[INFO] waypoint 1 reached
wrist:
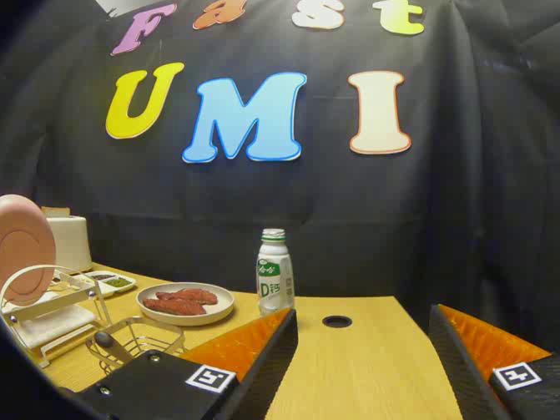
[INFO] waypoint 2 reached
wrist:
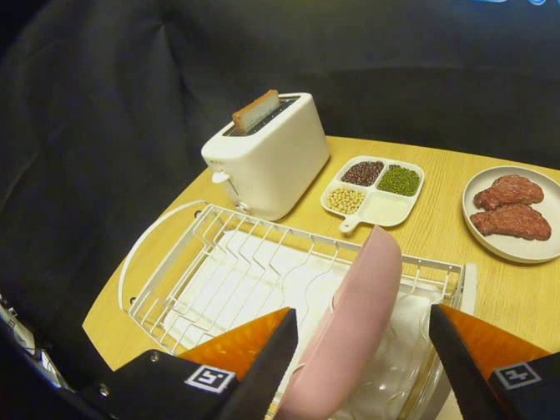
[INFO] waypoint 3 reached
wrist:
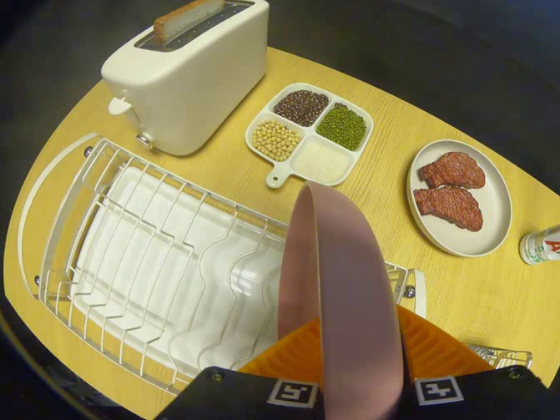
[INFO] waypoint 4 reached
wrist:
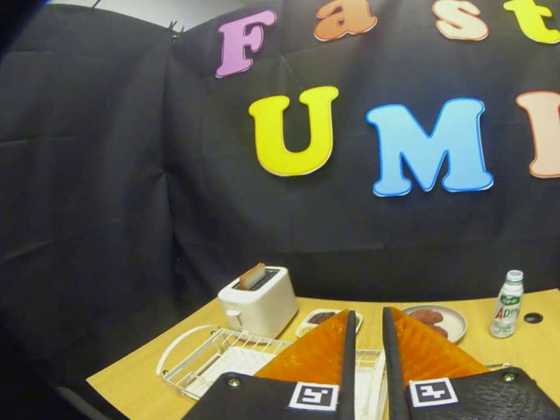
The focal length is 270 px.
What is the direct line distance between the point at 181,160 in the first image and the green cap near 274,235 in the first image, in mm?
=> approximately 465 millimetres
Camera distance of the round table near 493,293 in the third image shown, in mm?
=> approximately 297 millimetres
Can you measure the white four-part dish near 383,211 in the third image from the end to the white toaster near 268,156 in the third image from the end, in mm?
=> approximately 202 millimetres
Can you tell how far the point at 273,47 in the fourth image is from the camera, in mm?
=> approximately 834 millimetres
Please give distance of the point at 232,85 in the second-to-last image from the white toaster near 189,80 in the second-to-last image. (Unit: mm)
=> approximately 99 millimetres
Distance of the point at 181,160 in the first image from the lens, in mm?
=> approximately 735 millimetres
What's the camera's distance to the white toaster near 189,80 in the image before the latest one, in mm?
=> approximately 250 millimetres
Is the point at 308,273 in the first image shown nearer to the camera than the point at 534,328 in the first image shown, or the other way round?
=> the point at 534,328 in the first image shown
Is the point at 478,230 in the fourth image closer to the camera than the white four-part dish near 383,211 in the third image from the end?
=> no
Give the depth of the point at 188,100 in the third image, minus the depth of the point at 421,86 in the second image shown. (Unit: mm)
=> -156 millimetres
